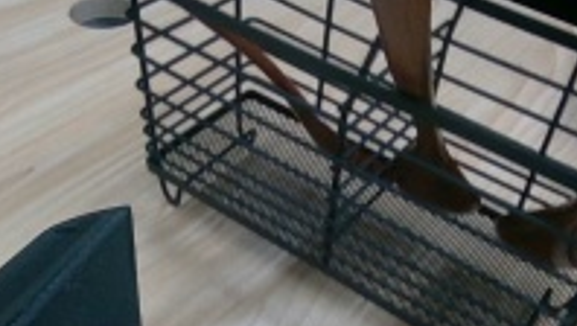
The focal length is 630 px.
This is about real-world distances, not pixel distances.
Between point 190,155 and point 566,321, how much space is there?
8.23 inches

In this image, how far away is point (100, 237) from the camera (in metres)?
0.086

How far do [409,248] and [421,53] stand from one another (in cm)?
16.6

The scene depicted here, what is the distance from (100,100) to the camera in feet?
1.293

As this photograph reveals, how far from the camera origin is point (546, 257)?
0.255m

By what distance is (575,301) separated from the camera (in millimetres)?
218

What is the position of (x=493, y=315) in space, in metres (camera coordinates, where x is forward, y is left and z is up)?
(0.287, -0.097, -0.072)

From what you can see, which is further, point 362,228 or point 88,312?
point 362,228

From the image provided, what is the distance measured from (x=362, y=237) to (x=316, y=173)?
51 mm

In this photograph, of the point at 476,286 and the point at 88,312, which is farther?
the point at 476,286

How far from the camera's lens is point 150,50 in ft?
1.443

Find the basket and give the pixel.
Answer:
[365, 149]

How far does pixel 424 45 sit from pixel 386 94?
32mm

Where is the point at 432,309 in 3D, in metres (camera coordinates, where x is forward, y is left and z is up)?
(0.288, -0.068, -0.069)

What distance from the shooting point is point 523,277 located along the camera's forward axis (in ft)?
1.000

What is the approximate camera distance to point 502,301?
0.963 ft

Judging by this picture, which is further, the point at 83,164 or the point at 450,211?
the point at 83,164

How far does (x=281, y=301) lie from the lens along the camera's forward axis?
28.8cm
